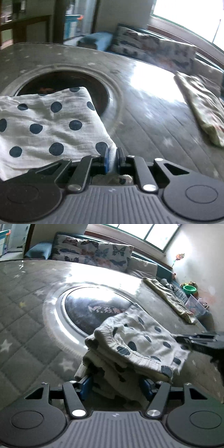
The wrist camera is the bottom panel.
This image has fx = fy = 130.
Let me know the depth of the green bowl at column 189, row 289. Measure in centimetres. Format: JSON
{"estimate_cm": 201.9}
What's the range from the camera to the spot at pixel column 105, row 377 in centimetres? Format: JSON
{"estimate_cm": 14.5}
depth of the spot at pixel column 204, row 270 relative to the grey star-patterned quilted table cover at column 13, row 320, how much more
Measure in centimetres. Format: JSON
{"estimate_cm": 155.8}
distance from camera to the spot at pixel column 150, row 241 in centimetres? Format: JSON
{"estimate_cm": 237.9}
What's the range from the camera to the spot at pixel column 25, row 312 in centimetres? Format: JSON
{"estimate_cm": 20.8}
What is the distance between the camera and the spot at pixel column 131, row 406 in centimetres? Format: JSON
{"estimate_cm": 16.1}
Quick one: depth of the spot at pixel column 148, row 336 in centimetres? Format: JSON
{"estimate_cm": 24.4}
